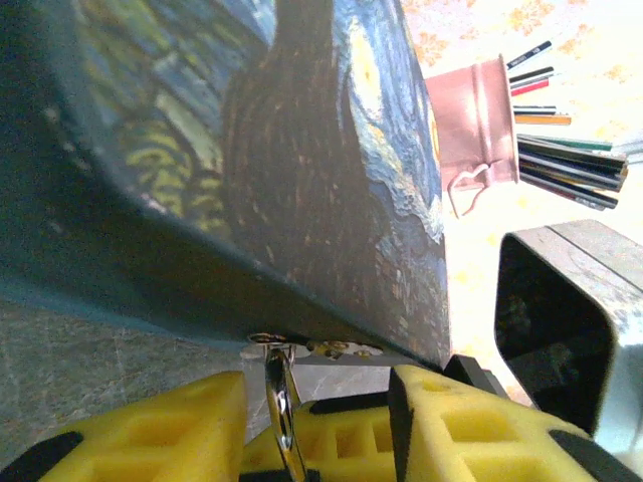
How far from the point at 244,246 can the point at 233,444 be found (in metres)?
0.051

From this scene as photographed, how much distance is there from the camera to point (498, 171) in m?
0.270

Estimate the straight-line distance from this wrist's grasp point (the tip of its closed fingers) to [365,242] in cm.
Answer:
3.6

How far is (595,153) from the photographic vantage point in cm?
25.7

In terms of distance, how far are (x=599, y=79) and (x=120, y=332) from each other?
0.712 metres

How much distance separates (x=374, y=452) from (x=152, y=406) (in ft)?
0.212

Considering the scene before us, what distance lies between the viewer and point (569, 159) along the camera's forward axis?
255mm

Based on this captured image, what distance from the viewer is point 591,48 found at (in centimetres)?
52.8

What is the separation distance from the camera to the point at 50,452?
0.197 feet

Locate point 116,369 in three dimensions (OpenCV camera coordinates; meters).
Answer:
(-0.055, 0.035, 0.108)

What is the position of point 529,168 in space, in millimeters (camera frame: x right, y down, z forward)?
(149, -52, 274)

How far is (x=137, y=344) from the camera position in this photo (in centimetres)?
11.5

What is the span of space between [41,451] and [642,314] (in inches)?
4.13

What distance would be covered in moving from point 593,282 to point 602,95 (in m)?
0.689

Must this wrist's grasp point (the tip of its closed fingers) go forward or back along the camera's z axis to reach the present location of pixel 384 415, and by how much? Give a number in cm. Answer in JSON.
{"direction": "forward", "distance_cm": 2.6}

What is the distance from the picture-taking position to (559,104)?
62.7cm

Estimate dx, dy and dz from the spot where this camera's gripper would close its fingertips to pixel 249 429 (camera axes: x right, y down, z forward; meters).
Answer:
(-0.028, 0.040, 0.063)

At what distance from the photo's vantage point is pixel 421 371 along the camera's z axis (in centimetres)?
8.6

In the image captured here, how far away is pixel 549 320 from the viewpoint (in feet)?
0.321

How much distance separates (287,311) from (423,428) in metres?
0.030

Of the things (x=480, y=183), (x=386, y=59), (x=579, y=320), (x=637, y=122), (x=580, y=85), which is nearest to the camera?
(x=579, y=320)

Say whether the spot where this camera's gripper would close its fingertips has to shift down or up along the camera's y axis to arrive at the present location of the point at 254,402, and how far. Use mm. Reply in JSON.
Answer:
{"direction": "down", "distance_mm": 31}

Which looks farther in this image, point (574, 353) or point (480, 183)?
point (480, 183)

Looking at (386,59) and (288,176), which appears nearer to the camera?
(288,176)

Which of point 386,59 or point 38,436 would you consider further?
point 386,59

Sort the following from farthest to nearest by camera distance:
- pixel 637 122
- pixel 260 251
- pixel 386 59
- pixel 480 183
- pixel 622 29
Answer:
pixel 637 122
pixel 622 29
pixel 480 183
pixel 386 59
pixel 260 251

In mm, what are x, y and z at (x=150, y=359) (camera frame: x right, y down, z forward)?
(-50, 36, 119)
